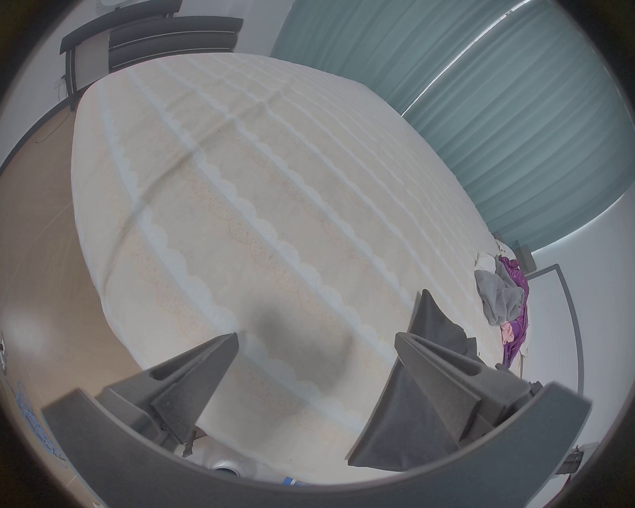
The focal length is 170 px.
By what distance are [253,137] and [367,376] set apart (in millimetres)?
304

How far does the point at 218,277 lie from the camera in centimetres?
11.8

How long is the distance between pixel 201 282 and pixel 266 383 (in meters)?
0.088

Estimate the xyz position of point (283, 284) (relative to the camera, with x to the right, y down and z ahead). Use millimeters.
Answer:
(-27, 25, 141)

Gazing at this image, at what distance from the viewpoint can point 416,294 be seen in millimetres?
217

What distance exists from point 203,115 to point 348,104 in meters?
0.455

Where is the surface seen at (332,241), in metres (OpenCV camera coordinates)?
(0.017, -0.014, 0.182)

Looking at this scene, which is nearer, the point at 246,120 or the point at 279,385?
the point at 279,385

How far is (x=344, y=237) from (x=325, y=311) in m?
0.086

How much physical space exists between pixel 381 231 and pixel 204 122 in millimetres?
280

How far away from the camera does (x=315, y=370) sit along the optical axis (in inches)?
4.82

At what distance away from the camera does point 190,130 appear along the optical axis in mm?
149

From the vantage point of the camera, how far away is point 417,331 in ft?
0.585

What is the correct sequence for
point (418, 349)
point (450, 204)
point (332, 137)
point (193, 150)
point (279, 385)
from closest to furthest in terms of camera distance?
point (418, 349) → point (279, 385) → point (193, 150) → point (332, 137) → point (450, 204)

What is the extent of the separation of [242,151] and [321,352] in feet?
0.739

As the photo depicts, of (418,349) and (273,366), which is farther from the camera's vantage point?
(273,366)

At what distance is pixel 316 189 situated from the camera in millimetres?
202

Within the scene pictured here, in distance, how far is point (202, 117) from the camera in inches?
6.48

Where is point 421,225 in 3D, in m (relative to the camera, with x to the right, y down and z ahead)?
(0.202, -0.055, 0.297)

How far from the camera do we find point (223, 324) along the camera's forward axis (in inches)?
4.22

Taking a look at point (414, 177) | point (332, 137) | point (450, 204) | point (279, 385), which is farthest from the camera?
point (450, 204)

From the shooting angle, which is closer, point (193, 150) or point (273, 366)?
point (273, 366)

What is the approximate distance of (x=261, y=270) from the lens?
136 mm
